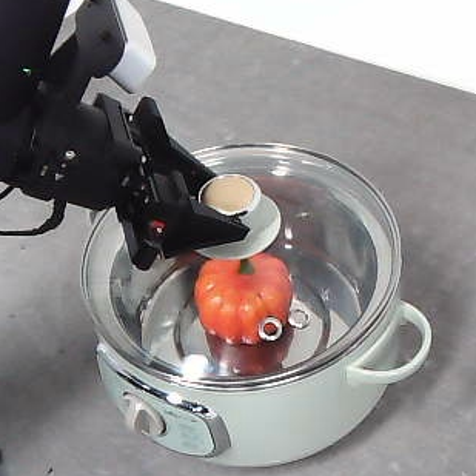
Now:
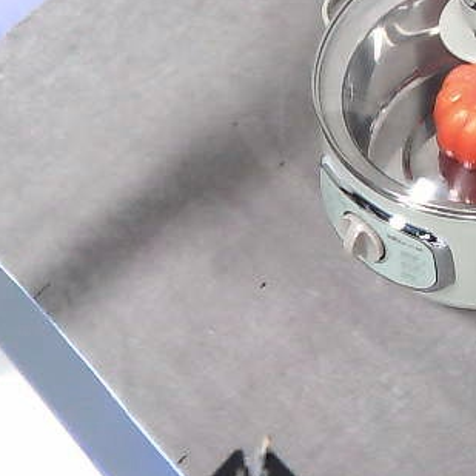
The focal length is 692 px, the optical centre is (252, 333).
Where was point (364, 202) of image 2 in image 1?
[140, 383]
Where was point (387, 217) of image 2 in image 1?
[163, 396]
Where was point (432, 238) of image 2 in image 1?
[204, 409]
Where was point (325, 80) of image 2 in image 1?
[93, 277]
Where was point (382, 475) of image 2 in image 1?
out of view
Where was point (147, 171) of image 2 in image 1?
out of view
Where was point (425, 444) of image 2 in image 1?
out of view
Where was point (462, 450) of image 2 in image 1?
out of view
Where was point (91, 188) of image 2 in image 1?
out of view
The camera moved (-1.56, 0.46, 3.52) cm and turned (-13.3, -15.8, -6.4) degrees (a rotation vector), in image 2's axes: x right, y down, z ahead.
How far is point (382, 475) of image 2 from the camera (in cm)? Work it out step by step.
In image 1: out of view, so can't triangulate
Depth ≈ 48.6 cm
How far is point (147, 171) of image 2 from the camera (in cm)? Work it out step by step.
In image 1: out of view, so can't triangulate
Depth ≈ 66.0 cm
